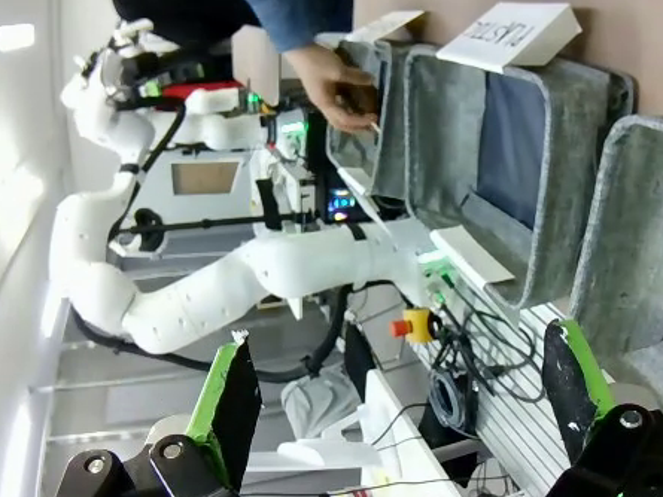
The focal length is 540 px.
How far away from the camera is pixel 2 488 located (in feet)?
8.36

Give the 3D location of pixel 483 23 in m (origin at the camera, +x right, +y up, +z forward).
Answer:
(0.158, 0.238, 0.523)

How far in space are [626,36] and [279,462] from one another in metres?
1.08

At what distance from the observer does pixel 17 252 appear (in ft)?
11.55

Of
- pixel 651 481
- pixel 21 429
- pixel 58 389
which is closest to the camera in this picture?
pixel 651 481

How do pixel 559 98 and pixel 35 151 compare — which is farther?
pixel 35 151

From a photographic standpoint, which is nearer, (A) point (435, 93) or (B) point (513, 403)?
(A) point (435, 93)

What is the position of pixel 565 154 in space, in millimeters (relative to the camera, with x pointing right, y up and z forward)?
(190, 76, 411)

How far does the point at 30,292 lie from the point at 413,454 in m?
3.63

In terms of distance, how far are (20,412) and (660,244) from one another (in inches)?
148.58

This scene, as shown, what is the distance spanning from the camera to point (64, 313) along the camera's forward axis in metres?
4.37

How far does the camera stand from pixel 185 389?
394.6cm

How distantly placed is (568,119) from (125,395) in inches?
157.22

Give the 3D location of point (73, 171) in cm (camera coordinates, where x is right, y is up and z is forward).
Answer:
(-262.9, 74.3, 507.5)

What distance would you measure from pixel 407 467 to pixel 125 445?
2.90 metres

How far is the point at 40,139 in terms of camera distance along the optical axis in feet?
13.86

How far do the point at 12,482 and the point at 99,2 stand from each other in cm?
436.7

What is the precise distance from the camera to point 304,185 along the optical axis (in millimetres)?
2093

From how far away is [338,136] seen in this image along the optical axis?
1004mm

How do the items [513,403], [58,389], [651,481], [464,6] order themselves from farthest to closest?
[58,389], [513,403], [464,6], [651,481]

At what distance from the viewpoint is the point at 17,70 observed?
11.728 ft

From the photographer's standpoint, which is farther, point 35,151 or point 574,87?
point 35,151

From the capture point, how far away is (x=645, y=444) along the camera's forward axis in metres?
0.09
